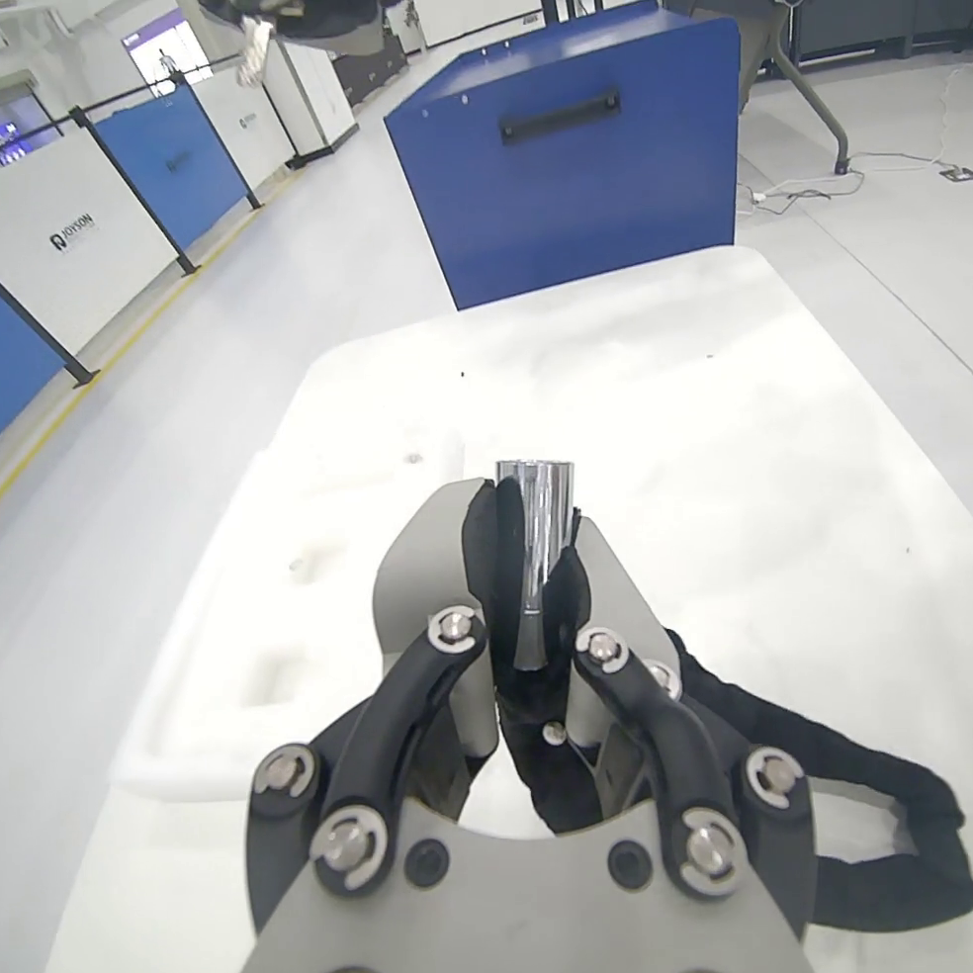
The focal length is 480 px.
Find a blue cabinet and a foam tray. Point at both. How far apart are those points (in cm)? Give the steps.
Blue cabinet: at (573, 177), depth ≈ 57.1 cm
Foam tray: at (256, 611), depth ≈ 34.9 cm
Gap in the image plane ≈ 56.0 cm
Depth gap = 57.1 - 34.9 = 22.2 cm
Total distance = √(gap in the image plane² + depth gap²) = √(56.0² + 22.2²) = 60.2 cm
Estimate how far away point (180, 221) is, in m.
3.473
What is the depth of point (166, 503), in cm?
163.8
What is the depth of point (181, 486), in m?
1.684
